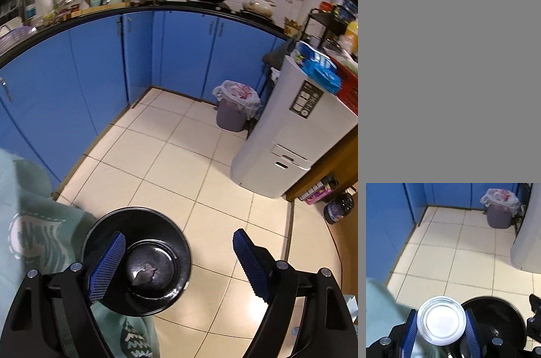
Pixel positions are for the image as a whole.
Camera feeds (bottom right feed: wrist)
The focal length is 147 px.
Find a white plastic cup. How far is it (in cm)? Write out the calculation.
Position in the image: (441, 319)
Opposite edges: (441, 296), (441, 346)
Apparent span = 346 - 296 = 50 px
Real span ~ 4.3 cm
Depth = focal length * real span / apparent span = 147 * 4.3 / 50 = 12.6 cm
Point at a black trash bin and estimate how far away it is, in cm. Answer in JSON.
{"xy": [508, 314], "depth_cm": 40.5}
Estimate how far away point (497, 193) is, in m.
0.979
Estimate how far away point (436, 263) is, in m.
1.044
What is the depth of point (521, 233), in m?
0.799
